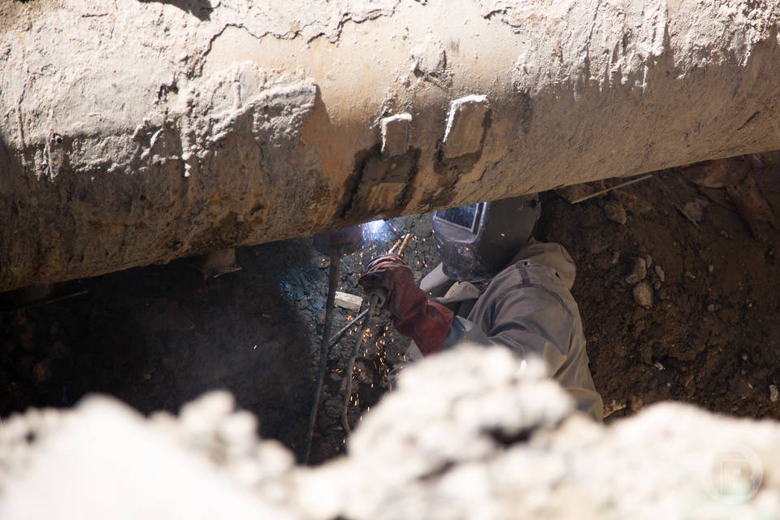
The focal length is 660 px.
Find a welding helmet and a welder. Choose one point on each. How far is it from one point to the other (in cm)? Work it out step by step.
Welding helmet: at (483, 236), depth ~ 183.0 cm
Welder: at (493, 292), depth ~ 179.4 cm
Offset across the image ~ 15.6 cm
Depth offset = 183.0 - 179.4 = 3.6 cm
Total distance = sqrt(offset across the image**2 + depth offset**2) = sqrt(15.6**2 + 3.6**2) = 16.0 cm
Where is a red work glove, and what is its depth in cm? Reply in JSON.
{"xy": [409, 303], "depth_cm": 164.9}
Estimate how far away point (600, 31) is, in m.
1.287
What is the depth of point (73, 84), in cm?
104.9
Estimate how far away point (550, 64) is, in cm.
126.8
